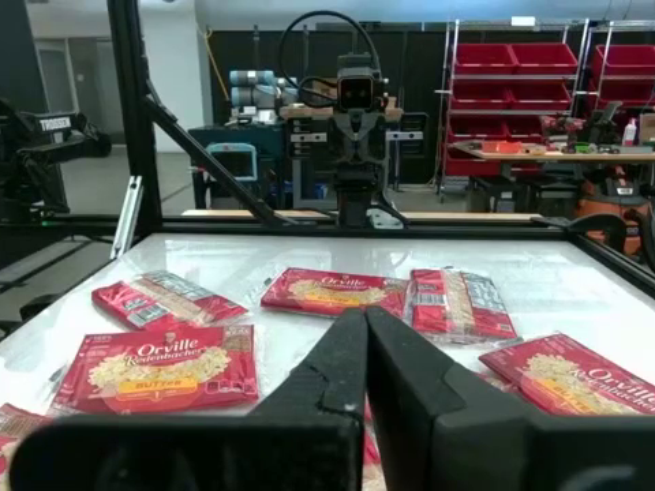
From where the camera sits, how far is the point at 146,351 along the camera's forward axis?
396 millimetres

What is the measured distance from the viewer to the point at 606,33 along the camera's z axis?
156.05 inches

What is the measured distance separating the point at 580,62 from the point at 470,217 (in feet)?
13.375

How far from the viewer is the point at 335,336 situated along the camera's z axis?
0.280 ft

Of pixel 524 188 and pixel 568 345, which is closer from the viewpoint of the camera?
pixel 568 345

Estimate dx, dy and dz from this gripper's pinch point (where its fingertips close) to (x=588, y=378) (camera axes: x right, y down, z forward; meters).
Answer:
(0.207, 0.090, 0.256)

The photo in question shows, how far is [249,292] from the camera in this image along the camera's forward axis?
0.542m

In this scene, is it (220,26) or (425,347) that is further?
(220,26)

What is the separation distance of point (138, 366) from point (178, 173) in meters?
4.177

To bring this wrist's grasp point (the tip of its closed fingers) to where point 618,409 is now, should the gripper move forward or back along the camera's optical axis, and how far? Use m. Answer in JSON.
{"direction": "forward", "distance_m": 0.216}

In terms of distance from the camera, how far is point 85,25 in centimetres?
396.2

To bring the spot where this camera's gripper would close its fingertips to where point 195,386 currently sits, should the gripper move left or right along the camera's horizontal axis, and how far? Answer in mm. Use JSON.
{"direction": "left", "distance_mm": 114}

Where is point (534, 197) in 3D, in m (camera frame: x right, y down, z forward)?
(1.317, -0.309, 2.844)

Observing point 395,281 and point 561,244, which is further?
point 561,244

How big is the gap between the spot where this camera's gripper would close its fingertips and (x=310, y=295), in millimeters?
404

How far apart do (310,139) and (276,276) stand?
0.188 metres

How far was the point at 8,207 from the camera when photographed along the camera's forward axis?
76.9 centimetres

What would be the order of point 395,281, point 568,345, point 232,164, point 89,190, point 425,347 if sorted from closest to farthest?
point 425,347 → point 568,345 → point 395,281 → point 232,164 → point 89,190

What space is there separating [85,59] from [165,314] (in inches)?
178.57

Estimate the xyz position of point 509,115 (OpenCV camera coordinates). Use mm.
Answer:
(1671, -1198, 4093)

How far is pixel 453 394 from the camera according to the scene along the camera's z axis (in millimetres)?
63

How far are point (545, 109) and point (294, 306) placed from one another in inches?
167.31

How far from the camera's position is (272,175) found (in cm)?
275.3

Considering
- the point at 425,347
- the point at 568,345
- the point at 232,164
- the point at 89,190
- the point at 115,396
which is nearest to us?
the point at 425,347

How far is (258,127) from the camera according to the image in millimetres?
2664

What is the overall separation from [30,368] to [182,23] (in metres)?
4.477

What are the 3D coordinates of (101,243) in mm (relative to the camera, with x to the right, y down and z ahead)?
(-417, -4, 802)
